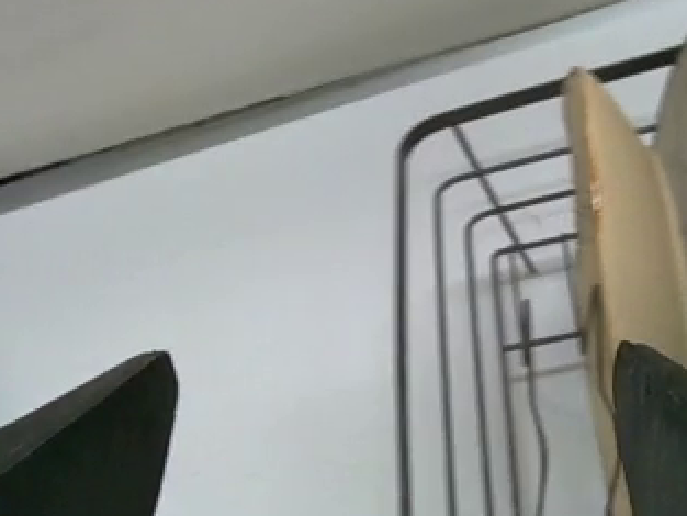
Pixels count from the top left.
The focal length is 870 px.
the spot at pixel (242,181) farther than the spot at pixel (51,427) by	519 millimetres.
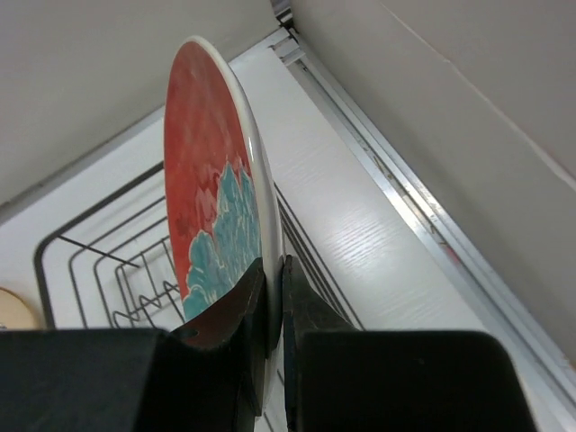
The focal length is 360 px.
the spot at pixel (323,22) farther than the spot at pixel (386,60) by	99 millimetres.
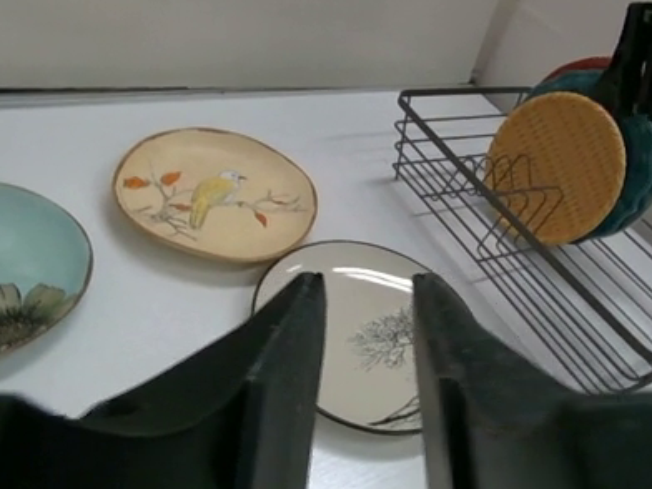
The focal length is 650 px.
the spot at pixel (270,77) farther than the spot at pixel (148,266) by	305 millimetres.
